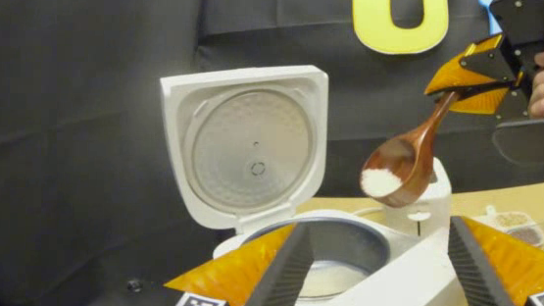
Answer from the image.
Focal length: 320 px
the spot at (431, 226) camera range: 0.547 meters.
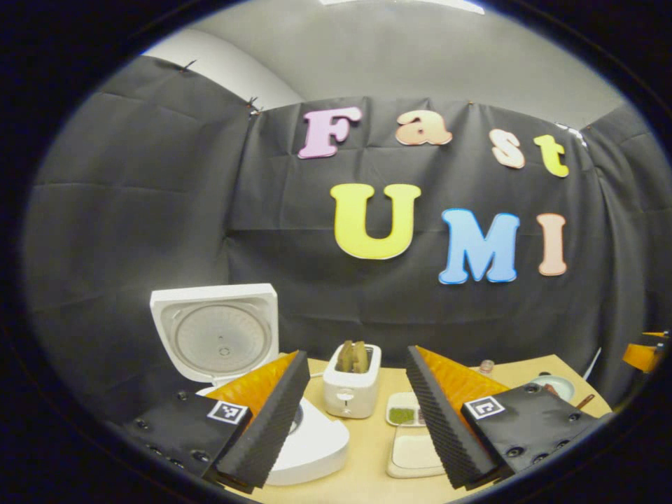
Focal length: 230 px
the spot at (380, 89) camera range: 1.681 meters.
